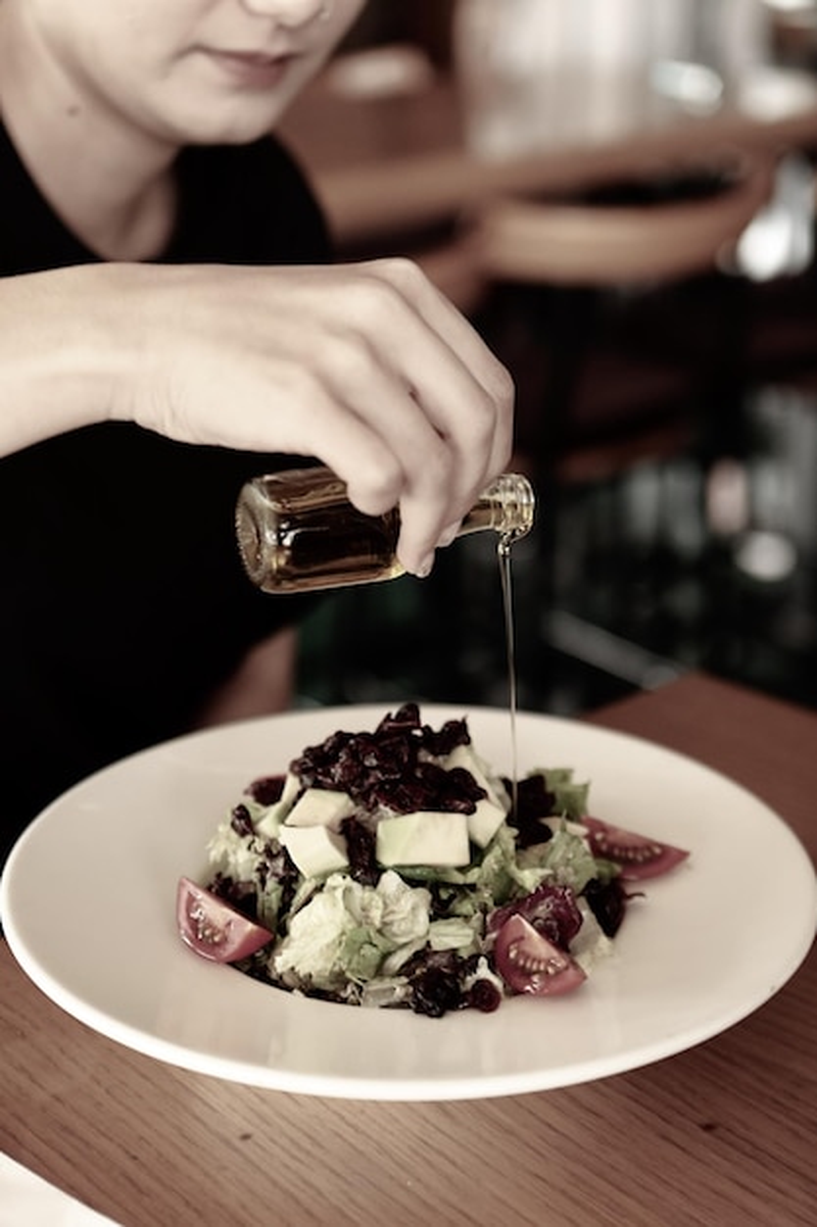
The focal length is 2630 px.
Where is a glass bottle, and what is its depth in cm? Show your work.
Location: (341, 536)
Edge pixels: (240, 539), (529, 512)
Size in pixels = √((529 - 240)² + (539 - 512)²) = 290 px
Real size ≈ 9.8 cm
Depth = focal length × real size / size in pixels = 2630 × 9.8 / 290 = 88.9 cm
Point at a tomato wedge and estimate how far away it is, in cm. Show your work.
Location: (631, 849)
Edge pixels: (582, 824), (674, 865)
Size in pixels = √((674 - 582)² + (865 - 824)²) = 101 px
Real size ≈ 3.7 cm
Depth = focal length × real size / size in pixels = 2630 × 3.7 / 101 = 96.3 cm
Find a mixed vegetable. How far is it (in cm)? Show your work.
Location: (416, 877)
Edge pixels: (181, 881), (686, 853)
Size in pixels = √((686 - 181)² + (881 - 853)²) = 506 px
Real size ≈ 17.8 cm
Depth = focal length × real size / size in pixels = 2630 × 17.8 / 506 = 92.5 cm
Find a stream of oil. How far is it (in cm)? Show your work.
Location: (510, 651)
Edge pixels: (504, 534), (514, 810)
Size in pixels = √((514 - 504)² + (810 - 534)²) = 276 px
Real size ≈ 10.1 cm
Depth = focal length × real size / size in pixels = 2630 × 10.1 / 276 = 96.2 cm
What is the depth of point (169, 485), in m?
1.24
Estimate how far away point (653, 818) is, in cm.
101.5
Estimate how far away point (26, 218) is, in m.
1.16
